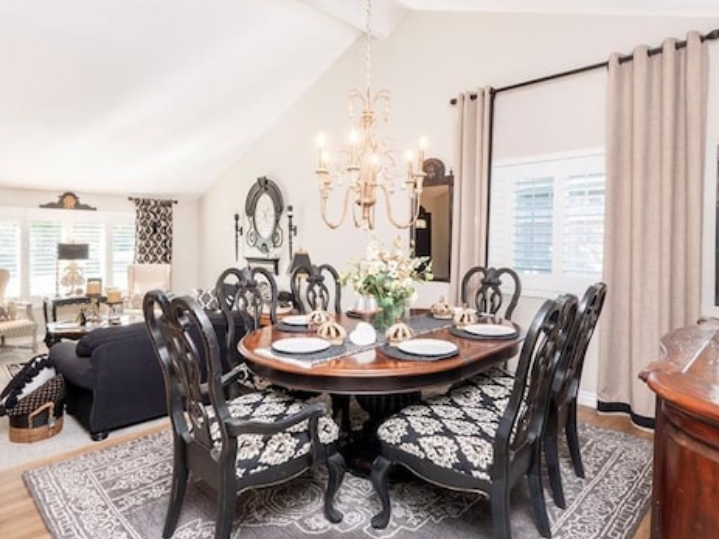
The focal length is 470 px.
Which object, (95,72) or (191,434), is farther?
(95,72)

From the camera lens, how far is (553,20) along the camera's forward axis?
3.93 metres

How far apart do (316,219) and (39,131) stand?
314 cm

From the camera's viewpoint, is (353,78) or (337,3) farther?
(353,78)

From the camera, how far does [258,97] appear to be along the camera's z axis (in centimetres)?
557

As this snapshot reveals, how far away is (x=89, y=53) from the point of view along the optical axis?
12.6 ft

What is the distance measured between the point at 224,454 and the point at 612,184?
327 cm

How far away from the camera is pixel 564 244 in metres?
3.98

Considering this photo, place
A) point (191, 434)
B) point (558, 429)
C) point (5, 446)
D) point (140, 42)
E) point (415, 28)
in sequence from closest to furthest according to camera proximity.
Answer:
point (191, 434) → point (558, 429) → point (5, 446) → point (140, 42) → point (415, 28)

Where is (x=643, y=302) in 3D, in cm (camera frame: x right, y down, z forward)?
(196, 23, 344)

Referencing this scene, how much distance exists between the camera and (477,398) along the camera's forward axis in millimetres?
2352

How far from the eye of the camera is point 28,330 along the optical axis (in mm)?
5396

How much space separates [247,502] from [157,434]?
43.8 inches

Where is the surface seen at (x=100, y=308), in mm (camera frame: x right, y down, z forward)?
(-3748, 559, 6506)

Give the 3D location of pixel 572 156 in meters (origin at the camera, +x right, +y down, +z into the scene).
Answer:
(1.68, -0.90, 3.88)

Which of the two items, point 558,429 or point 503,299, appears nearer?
point 558,429

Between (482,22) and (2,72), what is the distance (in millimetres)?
4160

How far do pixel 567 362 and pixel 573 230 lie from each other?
2027 millimetres

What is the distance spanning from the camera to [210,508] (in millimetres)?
2181

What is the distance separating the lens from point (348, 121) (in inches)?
213

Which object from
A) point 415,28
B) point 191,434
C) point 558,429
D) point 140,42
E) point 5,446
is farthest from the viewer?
point 415,28

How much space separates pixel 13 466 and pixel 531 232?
4.09 m

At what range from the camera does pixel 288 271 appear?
6104 millimetres
